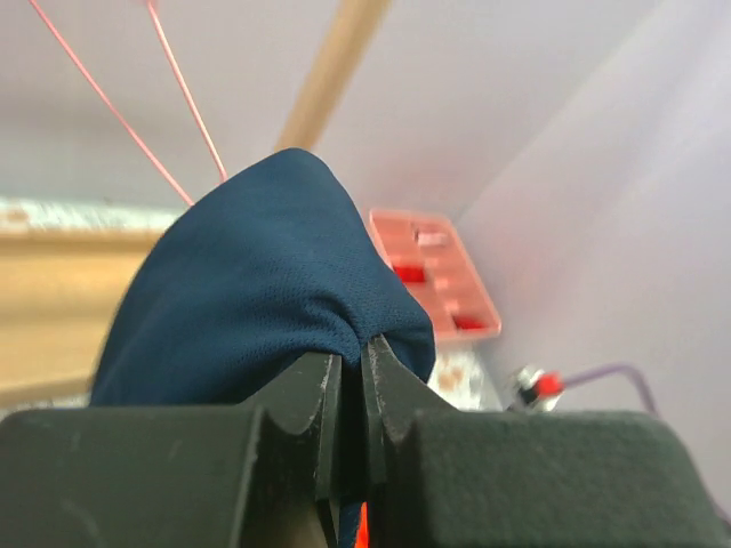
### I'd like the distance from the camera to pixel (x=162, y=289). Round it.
6 inches

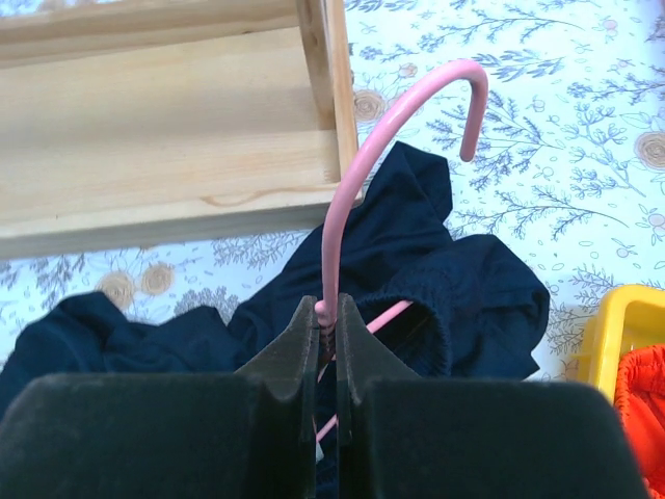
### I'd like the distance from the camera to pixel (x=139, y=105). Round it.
16 inches

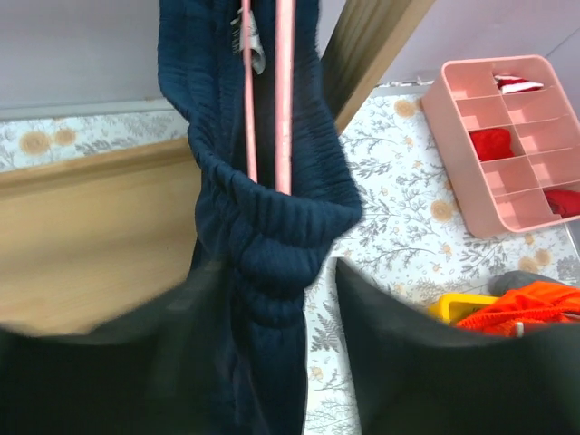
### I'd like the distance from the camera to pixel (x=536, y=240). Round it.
25 inches

